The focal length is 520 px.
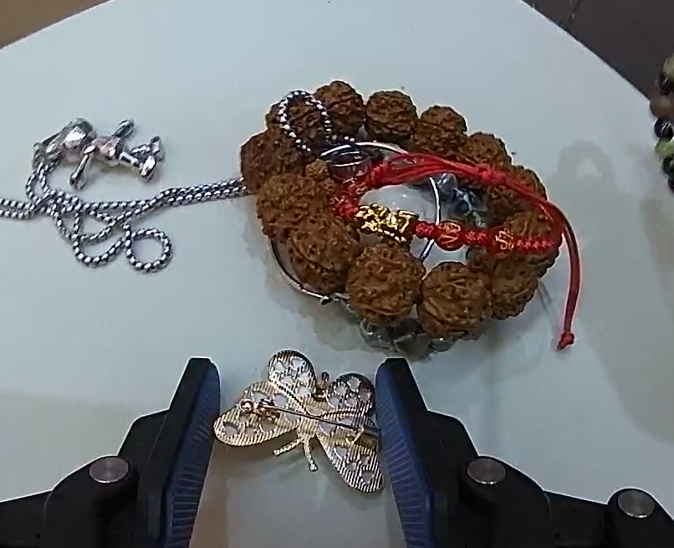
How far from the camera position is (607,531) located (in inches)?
2.65

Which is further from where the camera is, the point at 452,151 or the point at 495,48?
the point at 495,48

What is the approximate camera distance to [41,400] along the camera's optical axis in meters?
0.117

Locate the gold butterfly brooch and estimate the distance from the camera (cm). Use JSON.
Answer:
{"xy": [303, 424], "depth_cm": 11.8}

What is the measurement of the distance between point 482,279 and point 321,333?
0.148 feet

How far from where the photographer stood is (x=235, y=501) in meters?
0.113

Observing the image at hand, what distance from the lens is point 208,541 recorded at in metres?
0.108

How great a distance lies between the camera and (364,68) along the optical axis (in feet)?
0.618

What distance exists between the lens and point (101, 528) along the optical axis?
64mm

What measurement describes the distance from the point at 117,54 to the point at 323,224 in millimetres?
128

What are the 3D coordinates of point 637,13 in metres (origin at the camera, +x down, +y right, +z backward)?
(-0.279, 0.343, -0.449)

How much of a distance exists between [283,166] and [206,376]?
0.062m

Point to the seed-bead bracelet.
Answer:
(373, 226)

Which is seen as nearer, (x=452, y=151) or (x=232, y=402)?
(x=232, y=402)

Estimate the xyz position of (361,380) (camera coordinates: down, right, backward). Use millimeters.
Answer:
(26, 6, -127)

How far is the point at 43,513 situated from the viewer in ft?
0.223

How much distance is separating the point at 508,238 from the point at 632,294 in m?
0.071

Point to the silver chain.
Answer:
(85, 209)

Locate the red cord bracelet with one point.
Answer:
(457, 210)

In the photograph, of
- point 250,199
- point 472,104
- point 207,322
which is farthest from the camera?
point 472,104

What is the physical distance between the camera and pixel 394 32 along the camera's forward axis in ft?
0.661
